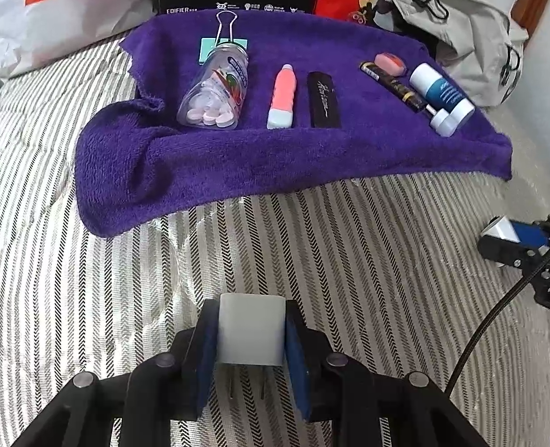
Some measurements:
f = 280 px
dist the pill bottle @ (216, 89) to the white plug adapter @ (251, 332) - 13 cm
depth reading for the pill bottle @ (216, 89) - 14 cm
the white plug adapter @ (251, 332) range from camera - 10 cm
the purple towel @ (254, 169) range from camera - 14 cm
